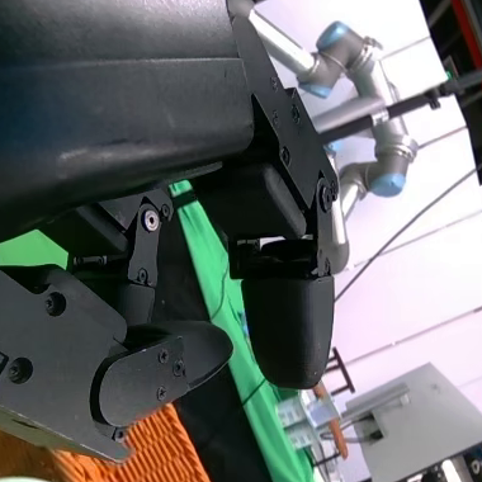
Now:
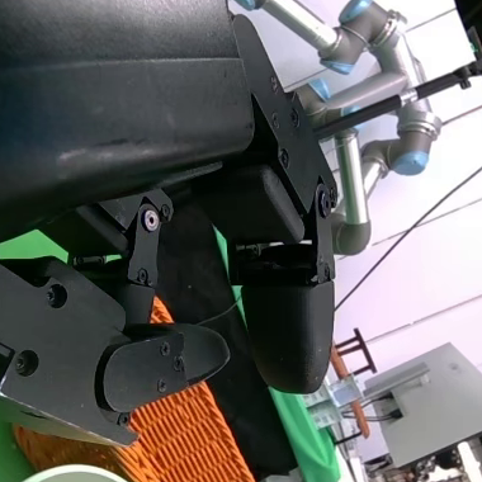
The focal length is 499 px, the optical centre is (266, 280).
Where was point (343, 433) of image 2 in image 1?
[323, 454]
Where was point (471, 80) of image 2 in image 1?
[440, 101]
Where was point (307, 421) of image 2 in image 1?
[284, 442]
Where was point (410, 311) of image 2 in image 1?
[390, 332]
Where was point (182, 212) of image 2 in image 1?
hidden
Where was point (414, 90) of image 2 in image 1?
[385, 110]
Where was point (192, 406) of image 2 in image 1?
[154, 422]
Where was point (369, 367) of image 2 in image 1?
[348, 387]
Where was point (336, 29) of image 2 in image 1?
[314, 55]
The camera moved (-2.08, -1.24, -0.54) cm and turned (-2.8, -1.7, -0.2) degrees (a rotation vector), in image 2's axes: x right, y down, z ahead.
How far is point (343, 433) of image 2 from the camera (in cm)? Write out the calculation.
Same point in image 1: (323, 454)
Lens distortion: small
With the camera's turn undone = (323, 454) rotated by (2.8, 1.7, 0.2) degrees = (336, 428)
Shift in x = 336 - 343 = -7 px, too small to triangulate
Depth: about 117.4 cm
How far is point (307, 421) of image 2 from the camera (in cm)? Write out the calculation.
Same point in image 1: (284, 442)
Lens distortion: small
With the camera's turn undone = (284, 442) rotated by (2.8, 1.7, 0.2) degrees = (298, 416)
Shift in x = 298 - 307 = -9 px, too small to triangulate
Depth: about 102.9 cm
